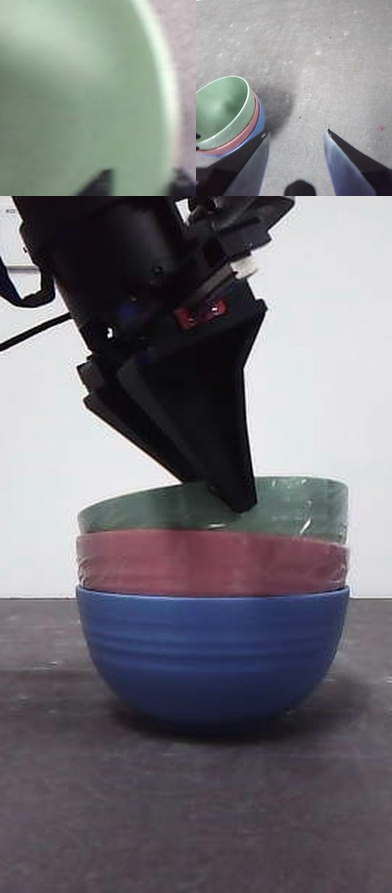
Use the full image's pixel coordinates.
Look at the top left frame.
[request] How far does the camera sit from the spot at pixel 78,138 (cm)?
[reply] 19.8
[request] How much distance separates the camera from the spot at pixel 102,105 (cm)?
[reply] 18.8
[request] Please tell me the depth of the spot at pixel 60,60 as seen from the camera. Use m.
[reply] 0.196
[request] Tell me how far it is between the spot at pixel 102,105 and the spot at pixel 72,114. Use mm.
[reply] 18
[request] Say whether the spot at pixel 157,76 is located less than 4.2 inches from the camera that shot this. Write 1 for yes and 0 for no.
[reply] 0
